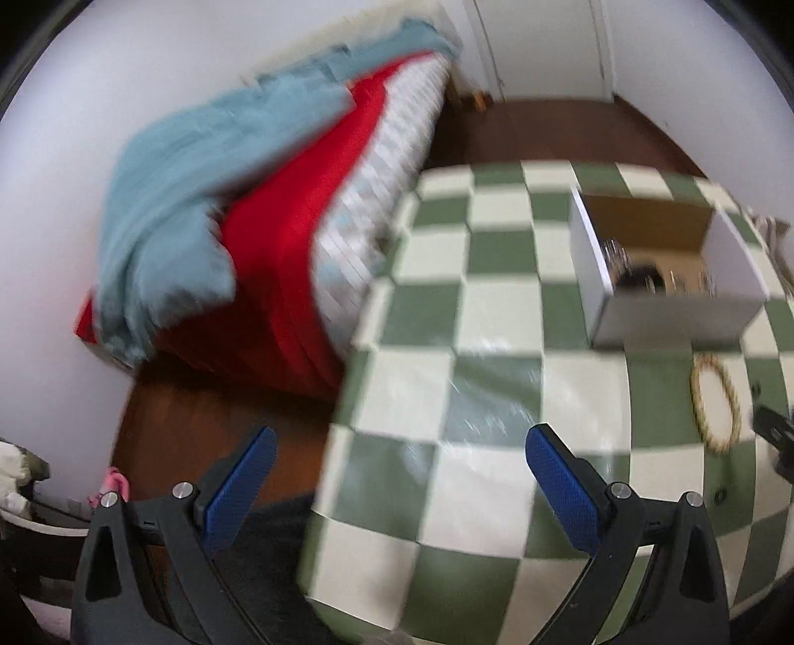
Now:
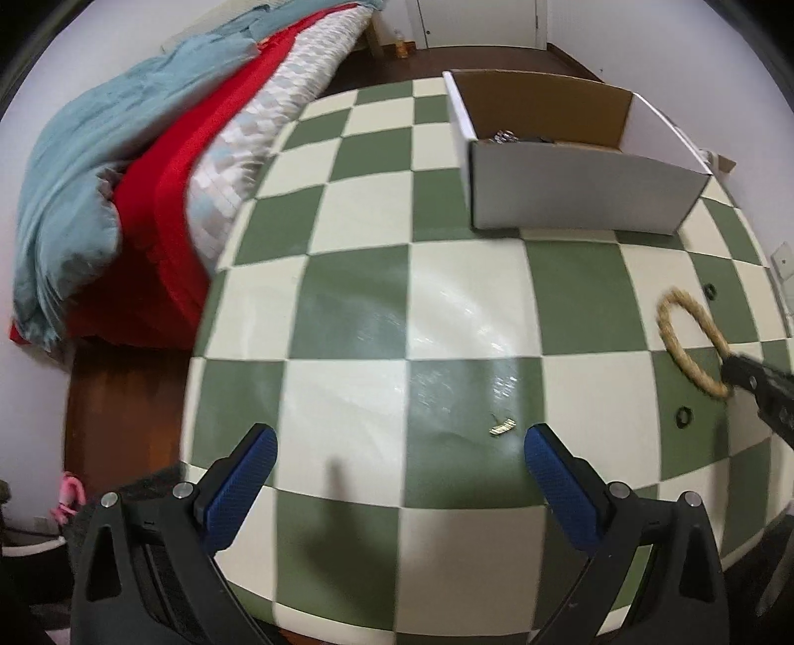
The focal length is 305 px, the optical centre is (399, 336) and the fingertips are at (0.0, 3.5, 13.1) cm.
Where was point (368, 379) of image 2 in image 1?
[506, 463]
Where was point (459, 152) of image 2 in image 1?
[577, 266]
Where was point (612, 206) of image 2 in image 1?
[693, 325]
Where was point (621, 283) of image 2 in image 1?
[691, 390]
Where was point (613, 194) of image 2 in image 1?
[696, 321]
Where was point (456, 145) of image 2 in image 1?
[574, 257]
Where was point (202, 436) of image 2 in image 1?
[346, 496]
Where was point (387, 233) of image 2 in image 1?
[523, 341]
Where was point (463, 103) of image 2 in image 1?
[596, 235]
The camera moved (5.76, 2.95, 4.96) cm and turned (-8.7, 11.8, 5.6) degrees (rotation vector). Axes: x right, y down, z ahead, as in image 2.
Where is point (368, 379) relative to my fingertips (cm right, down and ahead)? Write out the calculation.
Same point in image 1: (506, 463)
Lens distortion: too large to triangulate
Estimated depth ≈ 16.6 cm
Right of the camera = (x − centre x) × depth / focal length = (368 − 399) × 16.6 / 305 = -1.7 cm
Down from the camera = (y − centre y) × depth / focal length = (379 − 336) × 16.6 / 305 = 2.3 cm
Offset = (right, down, depth) − fingertips = (-1.7, 2.3, 16.6) − (0.0, 3.5, 13.1) = (-1.7, -1.2, 3.5) cm
Between the fingers? no
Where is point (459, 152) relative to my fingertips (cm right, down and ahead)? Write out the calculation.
Same point in image 1: (577, 266)
Lens distortion: too large to triangulate
Estimated depth ≈ 19.4 cm
Right of the camera ≈ 4.4 cm
Down from the camera ≈ -13.7 cm
Offset = (right, down, depth) − fingertips = (4.4, -13.7, 19.4) − (0.0, 3.5, 13.1) = (4.4, -17.2, 6.3) cm
Between the fingers? no
